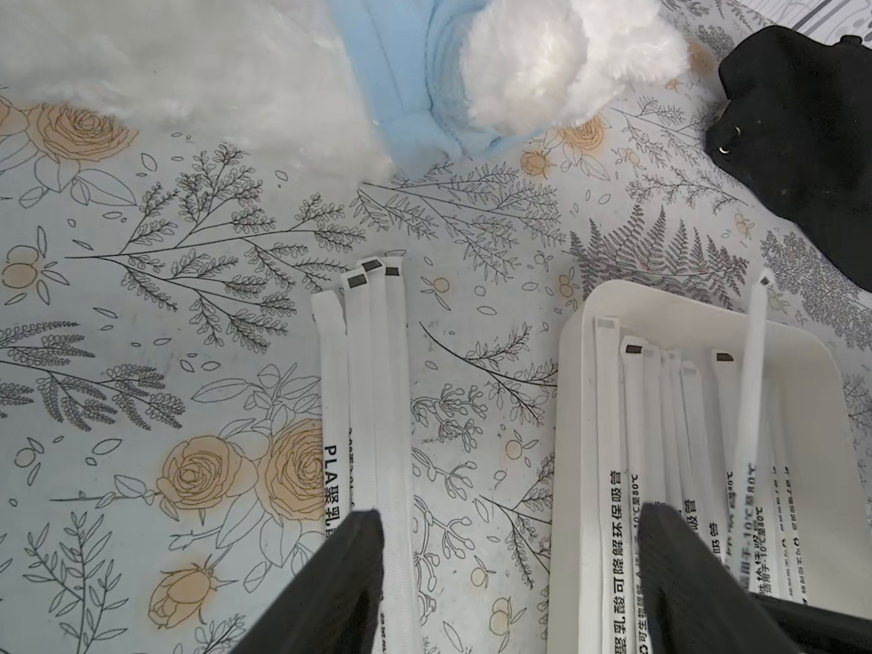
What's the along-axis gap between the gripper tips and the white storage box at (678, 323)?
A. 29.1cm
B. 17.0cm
B
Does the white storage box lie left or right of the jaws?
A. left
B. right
B
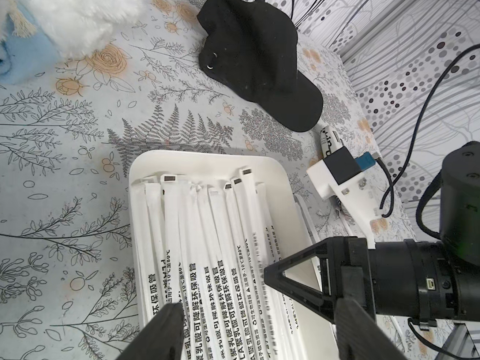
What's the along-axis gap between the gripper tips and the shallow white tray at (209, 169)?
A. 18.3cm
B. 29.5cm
A
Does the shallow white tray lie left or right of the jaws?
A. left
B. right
A
